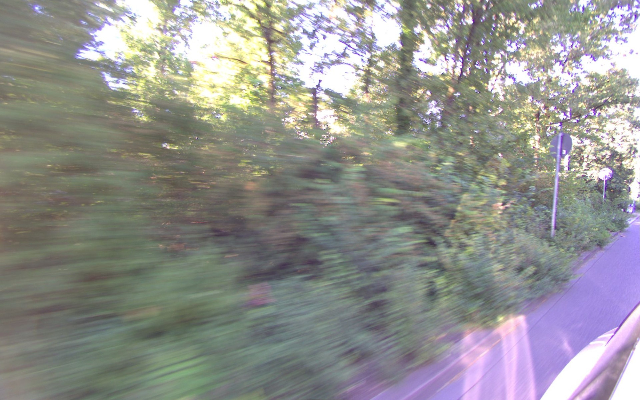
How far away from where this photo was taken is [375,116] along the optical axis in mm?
3943

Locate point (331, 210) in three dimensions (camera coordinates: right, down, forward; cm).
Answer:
(16, 14, 335)

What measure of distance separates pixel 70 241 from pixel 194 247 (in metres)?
3.36

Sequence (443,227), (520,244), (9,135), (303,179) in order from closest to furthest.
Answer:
(9,135)
(303,179)
(443,227)
(520,244)

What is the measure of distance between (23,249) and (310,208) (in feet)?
7.32

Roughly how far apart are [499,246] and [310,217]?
3.19 m

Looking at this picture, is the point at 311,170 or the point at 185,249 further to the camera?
the point at 185,249

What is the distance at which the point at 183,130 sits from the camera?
11.9 feet

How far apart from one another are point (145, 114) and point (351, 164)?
2.22 meters

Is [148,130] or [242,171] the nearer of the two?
[148,130]

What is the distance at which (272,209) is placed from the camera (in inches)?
154

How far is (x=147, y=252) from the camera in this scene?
5.18 m

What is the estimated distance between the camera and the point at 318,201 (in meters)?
3.45

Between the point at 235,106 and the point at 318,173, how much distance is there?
1192 millimetres

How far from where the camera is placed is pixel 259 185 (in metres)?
3.45

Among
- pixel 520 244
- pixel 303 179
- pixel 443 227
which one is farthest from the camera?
pixel 520 244

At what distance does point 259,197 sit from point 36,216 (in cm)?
191

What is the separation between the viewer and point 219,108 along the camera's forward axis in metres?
3.75

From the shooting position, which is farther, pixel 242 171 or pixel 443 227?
pixel 443 227

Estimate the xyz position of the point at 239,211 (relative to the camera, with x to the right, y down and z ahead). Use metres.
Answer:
(-0.76, 0.15, 3.28)

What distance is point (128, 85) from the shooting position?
9.63 ft

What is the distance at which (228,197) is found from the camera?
11.4 ft

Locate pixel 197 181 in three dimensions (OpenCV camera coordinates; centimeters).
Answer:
(-140, -17, 391)
